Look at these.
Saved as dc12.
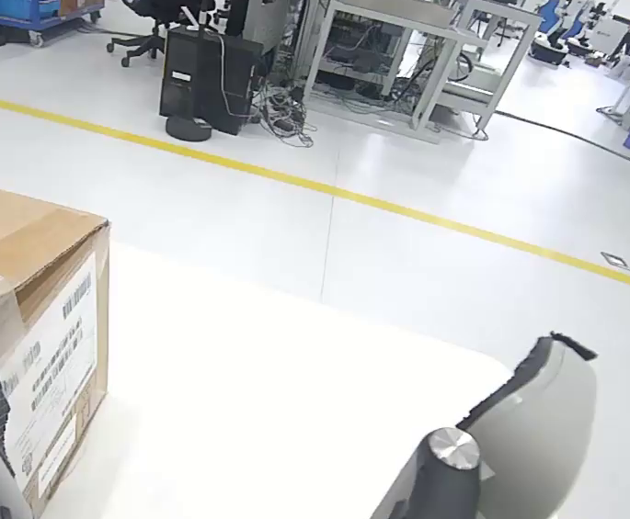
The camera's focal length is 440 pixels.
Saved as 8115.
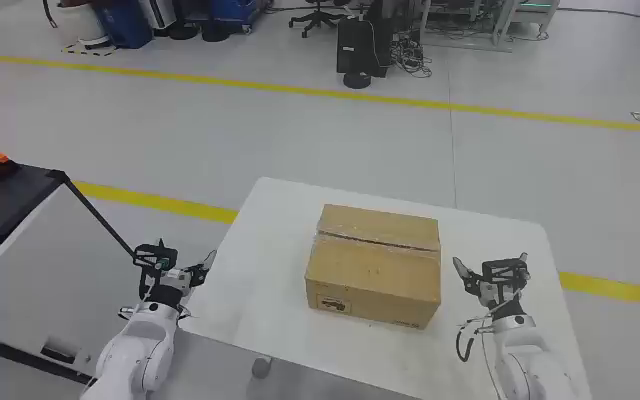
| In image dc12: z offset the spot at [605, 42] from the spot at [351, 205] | 3.62 m. |
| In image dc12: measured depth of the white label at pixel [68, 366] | 0.22 m. |
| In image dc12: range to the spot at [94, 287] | 0.23 m. |
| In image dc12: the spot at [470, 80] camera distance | 3.57 m. |
